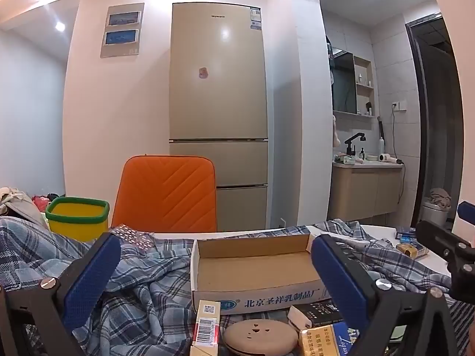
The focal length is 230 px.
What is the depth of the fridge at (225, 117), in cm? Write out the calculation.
True size ≈ 51.3 cm
Edge pixels: (169, 117), (266, 117)
Apparent size = 266 − 169 = 97 px
Depth = focal length × true size ÷ apparent size = 230 × 51.3 ÷ 97 = 121.6 cm
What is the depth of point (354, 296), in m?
0.061
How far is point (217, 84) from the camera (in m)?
1.121
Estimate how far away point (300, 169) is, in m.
1.336
